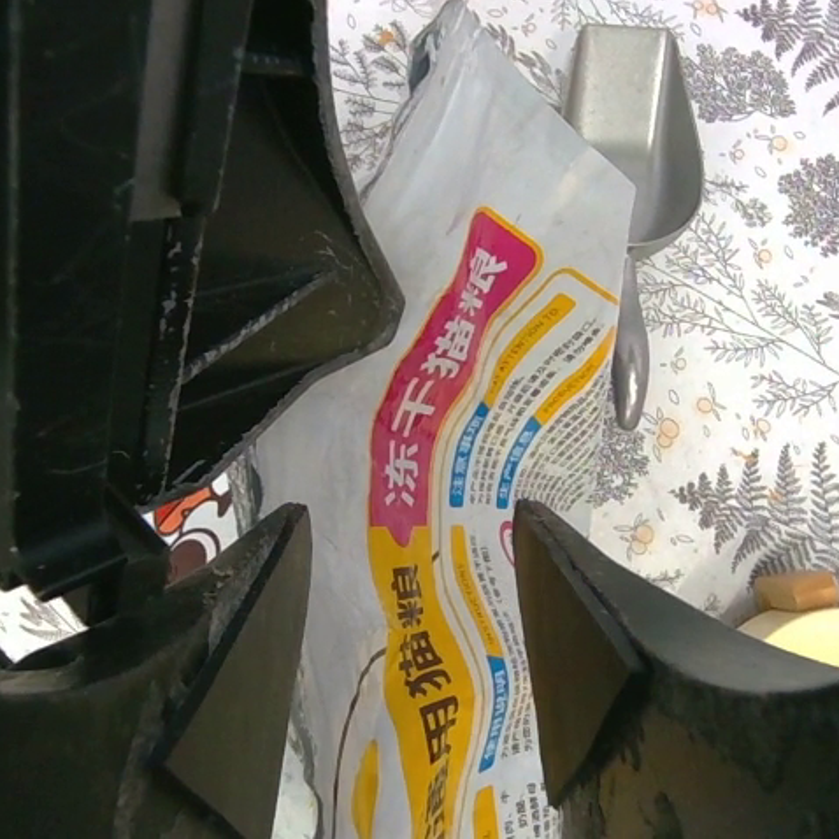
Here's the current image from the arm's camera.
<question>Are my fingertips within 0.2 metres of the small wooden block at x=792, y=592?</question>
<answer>No</answer>
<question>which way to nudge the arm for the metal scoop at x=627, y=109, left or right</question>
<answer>Right</answer>
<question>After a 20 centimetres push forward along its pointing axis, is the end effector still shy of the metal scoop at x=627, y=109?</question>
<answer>Yes</answer>
